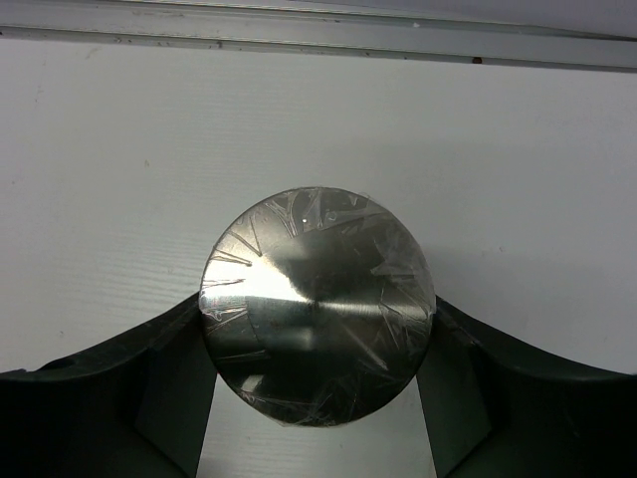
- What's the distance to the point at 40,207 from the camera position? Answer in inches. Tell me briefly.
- 10.9 inches.
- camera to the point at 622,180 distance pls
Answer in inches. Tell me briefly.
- Looks like 10.5 inches.
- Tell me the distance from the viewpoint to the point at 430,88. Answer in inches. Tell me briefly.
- It's roughly 11.1 inches from the lens.
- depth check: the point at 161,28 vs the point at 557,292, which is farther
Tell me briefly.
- That would be the point at 161,28.
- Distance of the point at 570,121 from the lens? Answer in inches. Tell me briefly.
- Somewhere near 10.8 inches.
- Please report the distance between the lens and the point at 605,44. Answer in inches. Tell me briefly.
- Looks like 11.6 inches.
